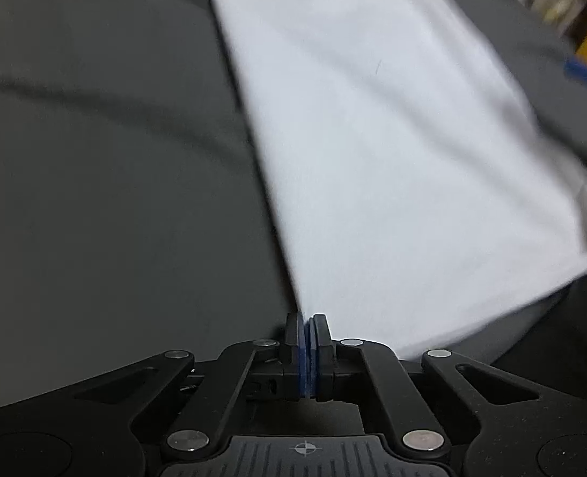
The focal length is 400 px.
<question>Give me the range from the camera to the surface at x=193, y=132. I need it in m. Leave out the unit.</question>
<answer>0.206</answer>
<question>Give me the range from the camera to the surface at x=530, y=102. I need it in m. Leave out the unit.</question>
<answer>0.305</answer>
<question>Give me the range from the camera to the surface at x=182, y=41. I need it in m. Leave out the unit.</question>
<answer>0.232</answer>
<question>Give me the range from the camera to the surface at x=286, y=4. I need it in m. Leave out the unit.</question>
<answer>0.259</answer>
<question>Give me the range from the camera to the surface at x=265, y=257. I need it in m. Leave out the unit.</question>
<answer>0.186</answer>
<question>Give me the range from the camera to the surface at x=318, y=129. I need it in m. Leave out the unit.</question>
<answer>0.217</answer>
